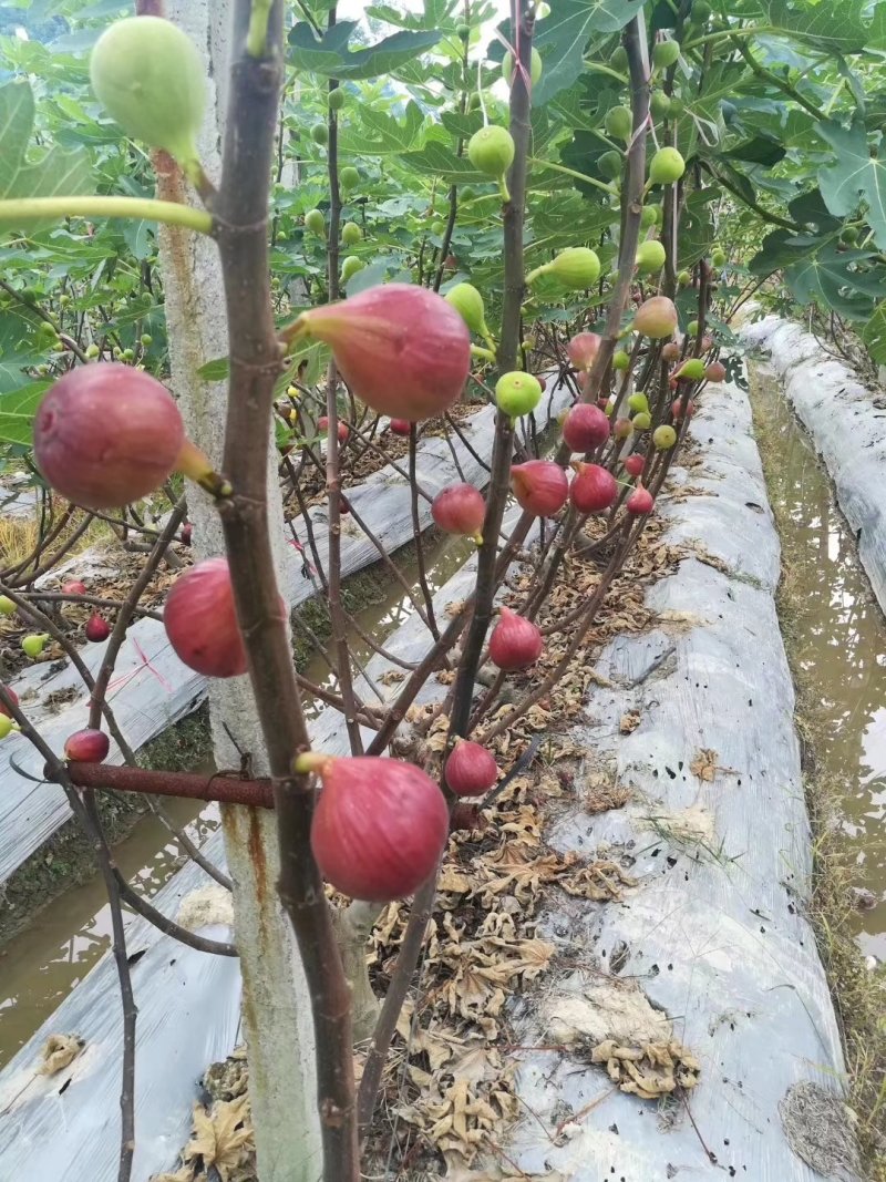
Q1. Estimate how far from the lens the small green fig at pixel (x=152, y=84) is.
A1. approx. 32.1 cm

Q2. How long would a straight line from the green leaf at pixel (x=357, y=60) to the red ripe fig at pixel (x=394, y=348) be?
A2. approx. 52.1 cm

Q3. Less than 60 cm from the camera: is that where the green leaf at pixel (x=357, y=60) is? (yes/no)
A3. no

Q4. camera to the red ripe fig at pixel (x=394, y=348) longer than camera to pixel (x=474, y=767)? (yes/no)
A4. no

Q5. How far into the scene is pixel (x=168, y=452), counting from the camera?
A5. approx. 31.8 cm

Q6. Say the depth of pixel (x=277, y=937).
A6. approx. 72.5 cm

